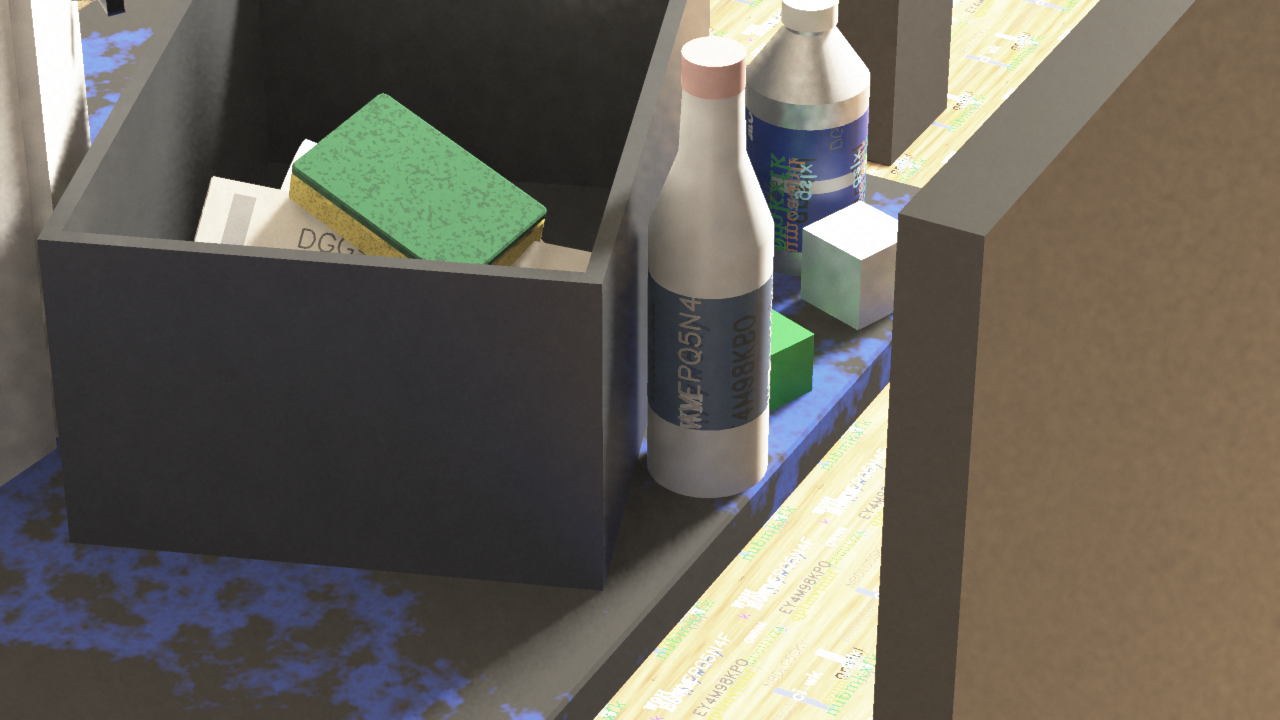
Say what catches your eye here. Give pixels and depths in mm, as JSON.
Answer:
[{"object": "sponge", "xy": [412, 192], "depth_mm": 1653}]

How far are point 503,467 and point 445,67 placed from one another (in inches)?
15.13

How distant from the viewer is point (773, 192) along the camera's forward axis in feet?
5.996

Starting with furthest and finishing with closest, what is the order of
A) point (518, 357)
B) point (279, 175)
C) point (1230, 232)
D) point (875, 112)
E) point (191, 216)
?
point (875, 112) → point (279, 175) → point (191, 216) → point (518, 357) → point (1230, 232)

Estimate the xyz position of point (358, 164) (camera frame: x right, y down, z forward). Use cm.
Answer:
(-13.7, -9.5, 165.9)

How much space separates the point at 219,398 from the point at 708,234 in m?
0.240

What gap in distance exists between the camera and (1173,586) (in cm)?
93.8

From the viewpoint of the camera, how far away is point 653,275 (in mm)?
1626

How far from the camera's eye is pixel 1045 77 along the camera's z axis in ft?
2.544

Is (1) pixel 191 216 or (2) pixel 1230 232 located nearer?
(2) pixel 1230 232

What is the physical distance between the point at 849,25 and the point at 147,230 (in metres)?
1.921

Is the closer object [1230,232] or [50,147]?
[1230,232]

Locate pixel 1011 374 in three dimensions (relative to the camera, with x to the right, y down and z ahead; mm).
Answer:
(83, 3, 757)

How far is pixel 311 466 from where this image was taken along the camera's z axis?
1.596 m

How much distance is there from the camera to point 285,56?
6.262ft

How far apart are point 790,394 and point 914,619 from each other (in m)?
0.968

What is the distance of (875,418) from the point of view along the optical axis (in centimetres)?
320.8

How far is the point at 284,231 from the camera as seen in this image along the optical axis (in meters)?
1.665
